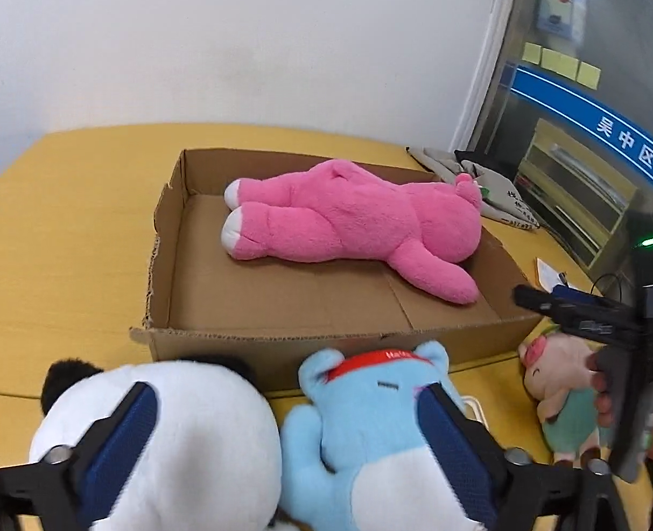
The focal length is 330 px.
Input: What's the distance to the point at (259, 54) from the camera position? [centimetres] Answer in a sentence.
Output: The point at (259, 54) sits 73 cm from the camera.
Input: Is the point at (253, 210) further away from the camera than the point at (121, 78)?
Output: no
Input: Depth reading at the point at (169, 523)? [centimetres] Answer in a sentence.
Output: The distance from the camera to the point at (169, 523) comes out to 10 cm.
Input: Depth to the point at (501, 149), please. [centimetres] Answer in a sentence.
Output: In this image, the depth of the point at (501, 149) is roughly 104 cm.
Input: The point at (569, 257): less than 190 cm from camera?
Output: yes
